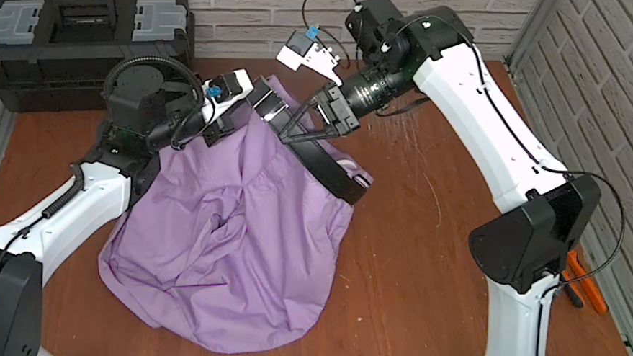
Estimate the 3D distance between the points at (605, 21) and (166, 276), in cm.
92.1
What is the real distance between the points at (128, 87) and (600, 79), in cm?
88.6
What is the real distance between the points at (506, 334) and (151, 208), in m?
0.575
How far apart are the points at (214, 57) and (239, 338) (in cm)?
63.3
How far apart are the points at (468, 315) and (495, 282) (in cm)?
35.3
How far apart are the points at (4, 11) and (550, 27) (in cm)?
116.8
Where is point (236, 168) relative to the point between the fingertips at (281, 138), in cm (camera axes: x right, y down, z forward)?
-6.3, 5.7, 13.6
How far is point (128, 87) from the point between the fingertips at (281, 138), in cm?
21.6
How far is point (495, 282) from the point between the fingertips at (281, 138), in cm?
30.1
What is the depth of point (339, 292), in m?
0.892
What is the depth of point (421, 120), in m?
1.121
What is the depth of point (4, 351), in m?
0.435
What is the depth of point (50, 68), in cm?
101.3
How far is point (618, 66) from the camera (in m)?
0.936
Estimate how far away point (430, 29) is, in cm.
58.7
